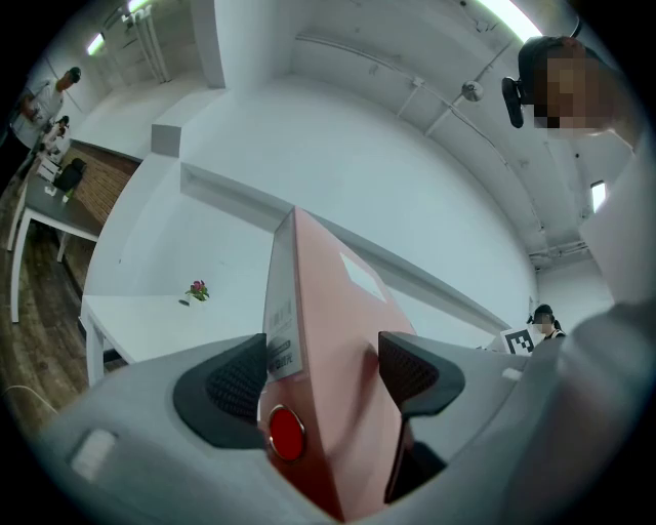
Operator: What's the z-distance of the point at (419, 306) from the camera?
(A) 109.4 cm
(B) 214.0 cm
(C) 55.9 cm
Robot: (A)
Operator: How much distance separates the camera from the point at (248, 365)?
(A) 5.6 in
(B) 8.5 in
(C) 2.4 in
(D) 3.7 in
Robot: (C)
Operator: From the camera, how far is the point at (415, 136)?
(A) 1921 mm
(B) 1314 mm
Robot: (B)
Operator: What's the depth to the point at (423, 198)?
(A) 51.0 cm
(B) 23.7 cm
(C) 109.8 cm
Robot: (C)
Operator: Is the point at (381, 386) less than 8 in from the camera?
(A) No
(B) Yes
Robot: (B)
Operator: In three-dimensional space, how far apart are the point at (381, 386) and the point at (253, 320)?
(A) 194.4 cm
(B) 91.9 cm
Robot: (B)
